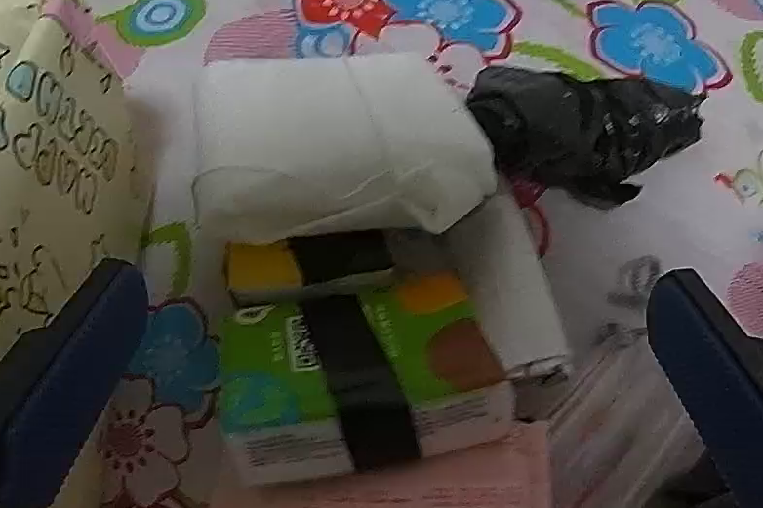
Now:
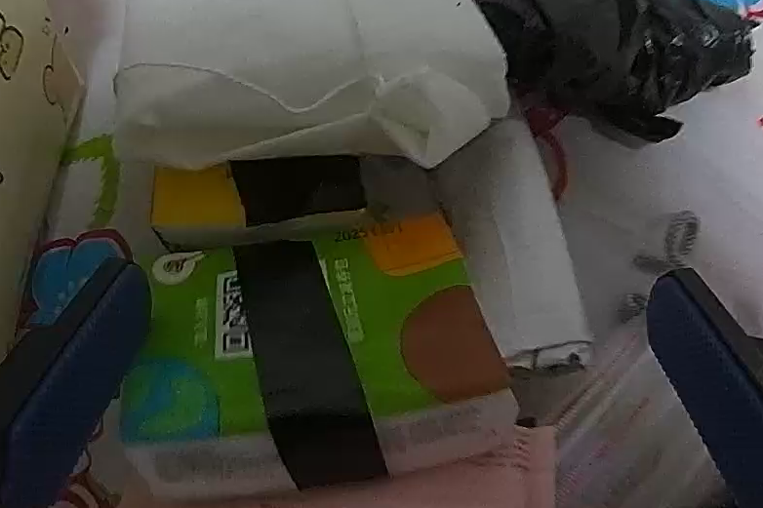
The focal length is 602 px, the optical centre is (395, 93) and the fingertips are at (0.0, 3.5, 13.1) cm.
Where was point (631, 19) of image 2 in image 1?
[591, 109]
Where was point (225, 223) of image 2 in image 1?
[287, 284]
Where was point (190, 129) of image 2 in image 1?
[261, 214]
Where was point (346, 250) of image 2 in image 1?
[382, 298]
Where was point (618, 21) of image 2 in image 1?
[578, 113]
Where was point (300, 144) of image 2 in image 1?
[342, 222]
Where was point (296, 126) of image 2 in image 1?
[339, 209]
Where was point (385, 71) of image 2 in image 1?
[403, 165]
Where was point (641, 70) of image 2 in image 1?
[603, 148]
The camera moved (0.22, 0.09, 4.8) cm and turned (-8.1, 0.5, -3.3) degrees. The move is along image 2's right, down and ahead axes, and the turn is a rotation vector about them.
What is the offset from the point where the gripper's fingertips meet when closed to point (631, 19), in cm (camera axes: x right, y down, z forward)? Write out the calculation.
Same point in image 1: (591, 109)
Lens distortion: too large to triangulate
Estimated depth ≈ 17.4 cm
Right of the camera ≈ 7.3 cm
Down from the camera ≈ -2.3 cm
Offset = (right, down, depth) - fingertips = (7.3, -2.3, 17.4) - (0.0, 3.5, 13.1) = (7.3, -5.8, 4.3) cm
Between the fingers? no
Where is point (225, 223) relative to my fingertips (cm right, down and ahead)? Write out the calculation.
Same point in image 1: (287, 284)
Lens distortion: small
Corrected for the turn = (287, 284) rotated by (8.1, -0.5, 3.3) degrees = (277, 188)
Disparity in x = 277 - 225 = 52 px
Pixels from centre = 277 - 395 = -118 px
Depth = (focal length · move right - pixels from centre · move ahead) / disparity = (602 · 0.22 - (-118) · 4.8) / 52 = (132.44 - (-566.4)) / 52 = 698.84 / 52 = 13.4 cm
Right of the camera ≈ -4.0 cm
Down from the camera ≈ 3.0 cm
Offset = (right, down, depth) - fingertips = (-4.0, 3.0, 13.4) - (0.0, 3.5, 13.1) = (-4.0, -0.5, 0.3) cm
Between the fingers? maybe
